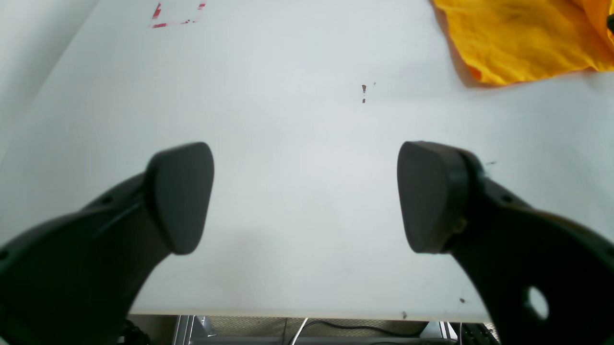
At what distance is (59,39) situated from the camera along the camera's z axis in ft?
1.465

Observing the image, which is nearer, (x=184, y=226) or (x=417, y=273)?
(x=184, y=226)

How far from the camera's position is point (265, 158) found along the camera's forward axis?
238 millimetres

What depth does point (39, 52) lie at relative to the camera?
42.2 centimetres

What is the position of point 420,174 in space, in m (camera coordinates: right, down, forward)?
(0.035, 0.000, 0.084)

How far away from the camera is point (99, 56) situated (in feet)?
1.261

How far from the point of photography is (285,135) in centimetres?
24.5

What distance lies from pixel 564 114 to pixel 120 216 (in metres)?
0.291

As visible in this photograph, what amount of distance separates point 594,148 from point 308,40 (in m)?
0.280

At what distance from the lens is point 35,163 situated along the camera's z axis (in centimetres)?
29.6

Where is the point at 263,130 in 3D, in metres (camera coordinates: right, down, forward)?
(-0.047, -0.044, 0.254)

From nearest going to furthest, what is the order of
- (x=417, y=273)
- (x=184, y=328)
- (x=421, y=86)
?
(x=417, y=273) < (x=421, y=86) < (x=184, y=328)

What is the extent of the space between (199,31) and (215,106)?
15.7cm

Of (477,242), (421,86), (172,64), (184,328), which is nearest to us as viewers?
(477,242)

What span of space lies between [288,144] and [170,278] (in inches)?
5.70

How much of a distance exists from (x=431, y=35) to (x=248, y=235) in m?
0.270

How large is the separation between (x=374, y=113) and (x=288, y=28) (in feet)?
0.582

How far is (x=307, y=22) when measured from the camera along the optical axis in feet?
1.061

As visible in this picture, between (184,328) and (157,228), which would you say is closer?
(157,228)

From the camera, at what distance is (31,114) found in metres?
0.348

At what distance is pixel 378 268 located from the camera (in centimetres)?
17.8

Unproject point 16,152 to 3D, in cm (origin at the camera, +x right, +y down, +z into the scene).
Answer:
(-36.7, -2.8, 31.5)

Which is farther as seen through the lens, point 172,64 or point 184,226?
point 172,64
